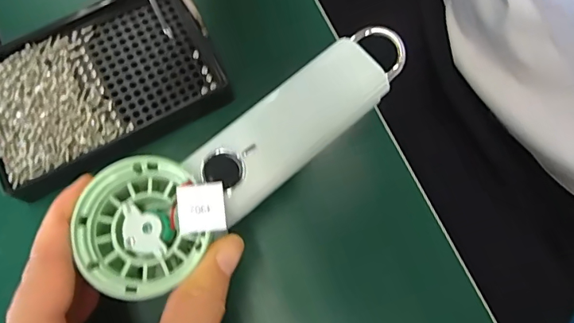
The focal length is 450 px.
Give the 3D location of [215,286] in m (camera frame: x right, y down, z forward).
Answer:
(-0.031, 0.054, 0.195)

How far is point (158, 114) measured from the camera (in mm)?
265

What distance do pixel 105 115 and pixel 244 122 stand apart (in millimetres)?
87

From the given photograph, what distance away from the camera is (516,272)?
0.46 m

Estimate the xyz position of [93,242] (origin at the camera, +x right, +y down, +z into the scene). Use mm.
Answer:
(-89, 37, 209)

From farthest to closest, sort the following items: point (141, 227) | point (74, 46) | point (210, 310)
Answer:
point (74, 46) → point (141, 227) → point (210, 310)

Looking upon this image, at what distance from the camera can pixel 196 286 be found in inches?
7.39

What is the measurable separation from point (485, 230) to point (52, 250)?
443mm

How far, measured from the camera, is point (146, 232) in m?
0.21

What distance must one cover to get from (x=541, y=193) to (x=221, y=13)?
0.40m

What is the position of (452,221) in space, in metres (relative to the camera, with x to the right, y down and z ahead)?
(0.188, 0.068, 0.516)

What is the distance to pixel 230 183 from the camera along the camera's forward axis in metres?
0.22

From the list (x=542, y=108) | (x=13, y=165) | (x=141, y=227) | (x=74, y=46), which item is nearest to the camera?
(x=141, y=227)

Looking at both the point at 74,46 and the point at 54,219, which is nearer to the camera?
the point at 54,219

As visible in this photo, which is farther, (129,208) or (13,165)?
(13,165)

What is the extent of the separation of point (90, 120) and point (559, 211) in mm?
464

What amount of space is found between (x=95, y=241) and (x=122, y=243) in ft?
0.04

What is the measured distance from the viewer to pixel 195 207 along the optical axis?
19.9cm

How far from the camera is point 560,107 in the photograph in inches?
11.86

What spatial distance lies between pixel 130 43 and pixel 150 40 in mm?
12

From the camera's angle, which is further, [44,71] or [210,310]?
[44,71]

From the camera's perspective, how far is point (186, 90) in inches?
10.62

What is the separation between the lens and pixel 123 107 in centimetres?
26.7
